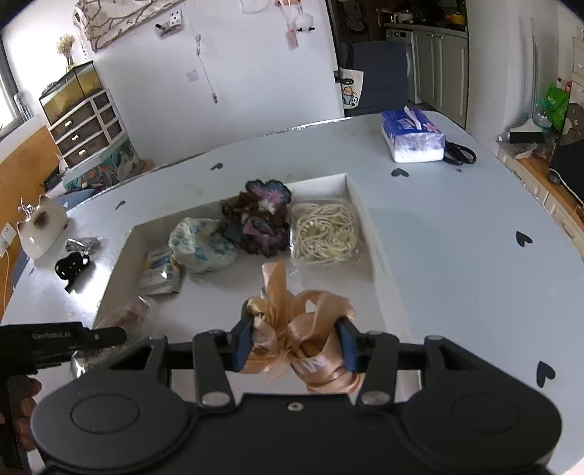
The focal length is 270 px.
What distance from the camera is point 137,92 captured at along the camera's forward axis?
104.1 cm

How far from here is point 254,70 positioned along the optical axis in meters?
1.079

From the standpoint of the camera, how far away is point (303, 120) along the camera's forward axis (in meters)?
1.308

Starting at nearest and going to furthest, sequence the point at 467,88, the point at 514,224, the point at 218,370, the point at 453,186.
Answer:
the point at 218,370
the point at 514,224
the point at 453,186
the point at 467,88

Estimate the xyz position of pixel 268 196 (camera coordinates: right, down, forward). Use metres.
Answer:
(-0.035, -0.068, 0.315)

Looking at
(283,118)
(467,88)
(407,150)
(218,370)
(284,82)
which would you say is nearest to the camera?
(218,370)

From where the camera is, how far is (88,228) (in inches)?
20.07

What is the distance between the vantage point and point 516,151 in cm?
116.2

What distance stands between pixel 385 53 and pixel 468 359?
151.9 cm

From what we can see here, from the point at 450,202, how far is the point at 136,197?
62.1 centimetres

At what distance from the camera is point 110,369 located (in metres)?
0.062

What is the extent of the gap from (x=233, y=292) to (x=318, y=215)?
13.2 centimetres

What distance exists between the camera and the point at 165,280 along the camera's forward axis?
1.054ft

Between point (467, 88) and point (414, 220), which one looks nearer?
point (414, 220)

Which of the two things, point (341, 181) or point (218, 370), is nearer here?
point (218, 370)

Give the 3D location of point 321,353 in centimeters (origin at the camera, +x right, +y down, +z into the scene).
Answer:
(1.0, 4.6, 11.7)

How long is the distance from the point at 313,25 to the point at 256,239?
1178mm

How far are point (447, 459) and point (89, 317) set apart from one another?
1.511 ft

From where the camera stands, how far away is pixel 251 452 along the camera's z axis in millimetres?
40

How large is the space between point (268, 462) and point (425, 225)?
1.066 feet

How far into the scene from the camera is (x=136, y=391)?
0.172 feet

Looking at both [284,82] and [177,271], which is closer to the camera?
[177,271]

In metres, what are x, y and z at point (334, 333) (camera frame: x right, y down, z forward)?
(0.017, 0.037, 0.121)
